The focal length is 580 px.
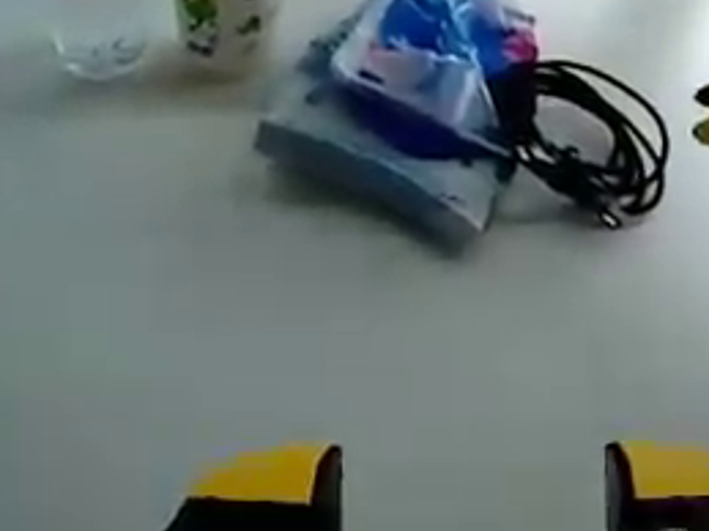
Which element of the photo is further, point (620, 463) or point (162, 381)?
point (162, 381)

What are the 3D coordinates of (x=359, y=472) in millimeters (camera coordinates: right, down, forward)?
(0, 65, 175)

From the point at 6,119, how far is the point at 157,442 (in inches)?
7.33

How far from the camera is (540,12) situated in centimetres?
41.6

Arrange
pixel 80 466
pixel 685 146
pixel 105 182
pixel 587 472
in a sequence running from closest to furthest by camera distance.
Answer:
1. pixel 80 466
2. pixel 587 472
3. pixel 105 182
4. pixel 685 146

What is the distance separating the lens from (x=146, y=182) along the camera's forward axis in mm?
238

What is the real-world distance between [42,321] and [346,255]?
12.2 centimetres

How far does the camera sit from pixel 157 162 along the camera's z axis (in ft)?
0.809

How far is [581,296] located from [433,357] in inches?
2.94

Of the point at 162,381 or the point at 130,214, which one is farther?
the point at 130,214

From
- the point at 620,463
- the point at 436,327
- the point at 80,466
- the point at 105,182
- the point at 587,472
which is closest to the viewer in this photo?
the point at 620,463

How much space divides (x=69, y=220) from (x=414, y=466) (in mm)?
163

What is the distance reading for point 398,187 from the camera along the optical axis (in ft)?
0.767

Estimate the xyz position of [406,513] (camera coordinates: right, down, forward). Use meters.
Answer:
(0.013, 0.077, 0.167)

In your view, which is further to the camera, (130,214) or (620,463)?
(130,214)

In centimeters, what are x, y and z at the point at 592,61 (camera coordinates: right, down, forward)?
(17.0, -14.8, 37.6)

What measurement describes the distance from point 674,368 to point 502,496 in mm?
99

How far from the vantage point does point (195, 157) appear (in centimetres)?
25.3

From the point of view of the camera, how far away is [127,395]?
0.586ft

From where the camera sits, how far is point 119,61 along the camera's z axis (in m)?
0.277

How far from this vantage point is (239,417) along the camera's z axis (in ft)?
0.593

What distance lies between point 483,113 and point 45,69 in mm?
240

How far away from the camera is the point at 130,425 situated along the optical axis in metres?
0.173
